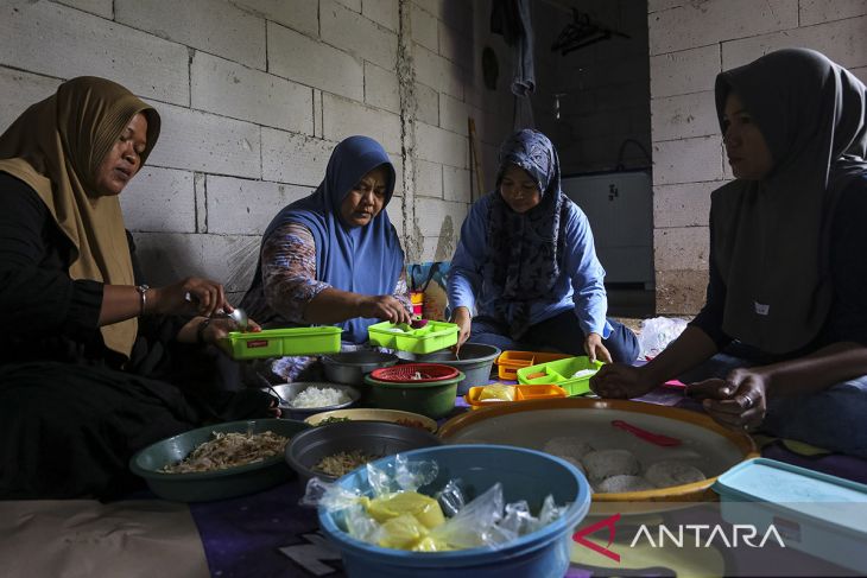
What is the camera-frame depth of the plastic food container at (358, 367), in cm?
193.1
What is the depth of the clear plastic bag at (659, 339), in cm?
302.3
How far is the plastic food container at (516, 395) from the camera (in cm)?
167.2
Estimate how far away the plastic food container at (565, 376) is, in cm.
192.5
